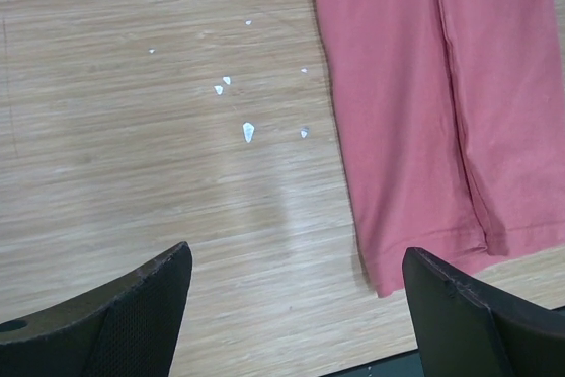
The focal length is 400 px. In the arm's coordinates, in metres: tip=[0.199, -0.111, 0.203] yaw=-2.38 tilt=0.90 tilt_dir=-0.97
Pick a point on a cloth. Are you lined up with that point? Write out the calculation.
Cloth: at (442, 50)
Where the gripper would land, going straight down: (260, 227)
Error right in the picture ~ 0.168 m
Error up in the picture ~ 0.160 m
Picture right, in the arm's axes = (cos(yaw), sin(yaw)) = (cos(-2.38), sin(-2.38)) = (-0.724, -0.690)
Picture up, in the arm's axes = (-sin(yaw), cos(yaw)) = (0.690, -0.724)
Move = error right * picture right + error up * picture up = 0.168 * (-0.724, -0.690) + 0.160 * (0.690, -0.724) = (-0.011, -0.232) m
New position = tip + move = (0.199, -0.111) + (-0.011, -0.232) = (0.188, -0.343) m
Length of the move = sqrt((-0.011)**2 + (-0.232)**2) = 0.232 m
Lined up (within 0.02 m)? 0.232 >= 0.02, so no
